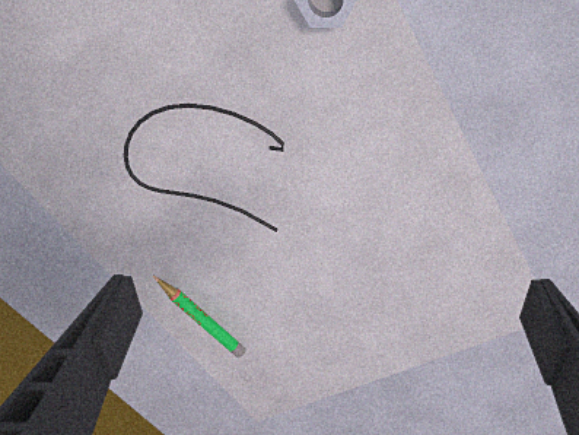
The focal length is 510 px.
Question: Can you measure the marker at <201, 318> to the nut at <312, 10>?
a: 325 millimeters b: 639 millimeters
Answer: a

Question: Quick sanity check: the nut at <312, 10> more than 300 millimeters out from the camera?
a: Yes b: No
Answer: a

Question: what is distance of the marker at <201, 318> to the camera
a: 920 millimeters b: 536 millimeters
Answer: b

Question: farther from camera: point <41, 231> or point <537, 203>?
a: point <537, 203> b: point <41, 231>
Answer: b

